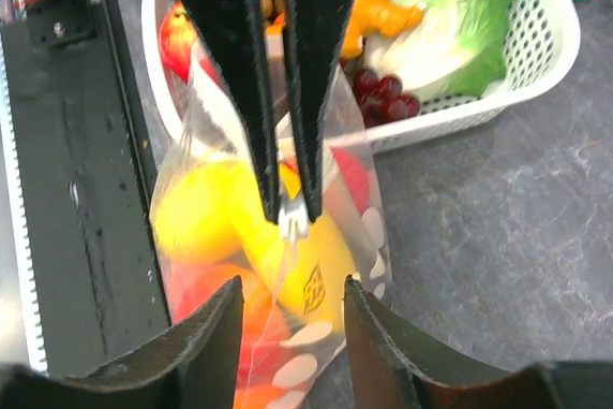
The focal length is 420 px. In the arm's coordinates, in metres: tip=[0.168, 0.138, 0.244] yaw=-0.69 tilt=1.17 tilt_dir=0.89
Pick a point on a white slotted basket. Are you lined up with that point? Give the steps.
White slotted basket: pixel (542, 40)
Spot straight below the gripper: (301, 336)
Gap right in the image ≈ 0.218 m
Gap up in the image ≈ 0.248 m
Image right, in the arm's axes = (cos(yaw), sin(yaw)) = (cos(-0.69), sin(-0.69)) = (0.771, -0.637)
Image up, in the arm's axes = (-sin(yaw), cos(yaw)) = (0.637, 0.771)
Move = gap right × image right + gap up × image up = 0.218 × (0.771, -0.637) + 0.248 × (0.637, 0.771) = (0.326, 0.052) m
New position = tip + move = (0.168, 0.138) + (0.326, 0.052) = (0.494, 0.190) m
Length of the move = √(0.326² + 0.052²) = 0.330 m
Lined up (within 0.02 m)? 0.330 ≥ 0.02, so no
